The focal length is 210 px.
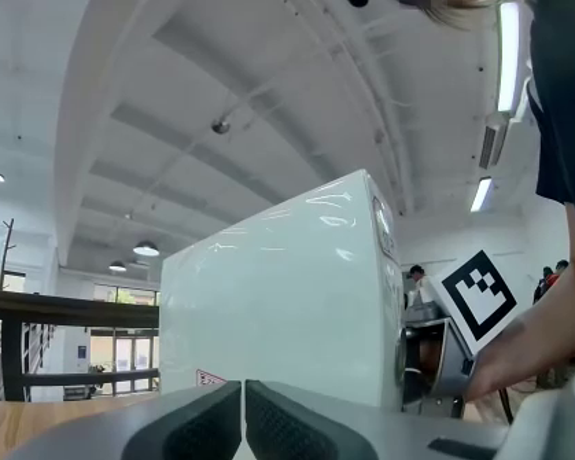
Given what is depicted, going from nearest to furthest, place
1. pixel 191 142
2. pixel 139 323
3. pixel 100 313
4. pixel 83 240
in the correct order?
pixel 100 313
pixel 139 323
pixel 191 142
pixel 83 240

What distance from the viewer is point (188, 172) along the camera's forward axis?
397.6 cm

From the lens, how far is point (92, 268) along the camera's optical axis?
4841 millimetres

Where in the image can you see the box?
(272, 294)

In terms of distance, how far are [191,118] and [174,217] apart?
3170mm

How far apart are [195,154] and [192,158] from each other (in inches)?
6.13

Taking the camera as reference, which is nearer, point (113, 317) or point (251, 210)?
point (113, 317)

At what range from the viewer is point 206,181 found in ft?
14.235

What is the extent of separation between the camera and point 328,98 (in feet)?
9.096

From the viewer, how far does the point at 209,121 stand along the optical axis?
3021mm

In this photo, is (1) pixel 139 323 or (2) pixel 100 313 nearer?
(2) pixel 100 313

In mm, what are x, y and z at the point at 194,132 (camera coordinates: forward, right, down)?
(3159, -1448, -1672)

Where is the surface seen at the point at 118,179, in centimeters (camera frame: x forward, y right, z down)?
(347.2, -337.7, -123.8)

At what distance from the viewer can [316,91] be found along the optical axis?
105.32 inches

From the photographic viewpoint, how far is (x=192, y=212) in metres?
5.104

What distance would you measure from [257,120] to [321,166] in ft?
5.513

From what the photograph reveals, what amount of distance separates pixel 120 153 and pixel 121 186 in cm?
90.6

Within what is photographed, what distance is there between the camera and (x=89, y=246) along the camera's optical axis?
498.9 centimetres
